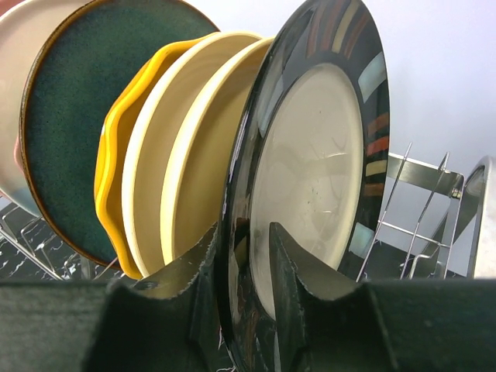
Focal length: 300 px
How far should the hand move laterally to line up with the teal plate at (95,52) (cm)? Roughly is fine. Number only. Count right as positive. -10
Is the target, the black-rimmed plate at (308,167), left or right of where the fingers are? right
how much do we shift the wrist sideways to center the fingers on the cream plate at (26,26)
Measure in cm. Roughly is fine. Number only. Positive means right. -16
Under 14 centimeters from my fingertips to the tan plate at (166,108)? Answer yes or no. Yes
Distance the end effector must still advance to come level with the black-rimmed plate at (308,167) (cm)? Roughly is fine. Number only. 5
